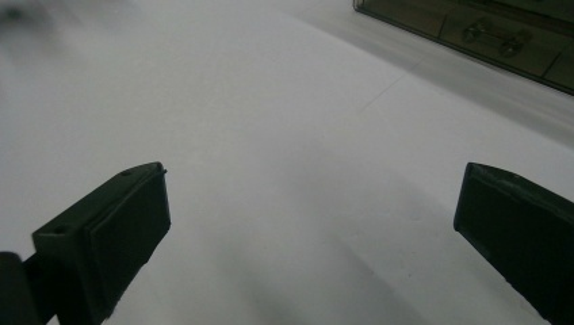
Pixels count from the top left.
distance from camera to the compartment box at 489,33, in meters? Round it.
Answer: Approximately 0.19 m.
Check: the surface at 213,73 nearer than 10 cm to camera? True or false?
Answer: false
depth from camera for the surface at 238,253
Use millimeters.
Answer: That's 136 mm.
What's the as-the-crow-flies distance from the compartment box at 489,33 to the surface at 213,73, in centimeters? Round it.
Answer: About 19 cm, straight-line.
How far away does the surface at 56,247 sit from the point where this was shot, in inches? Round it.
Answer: Maybe 2 in.
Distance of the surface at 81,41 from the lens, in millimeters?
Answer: Depth: 267 mm.
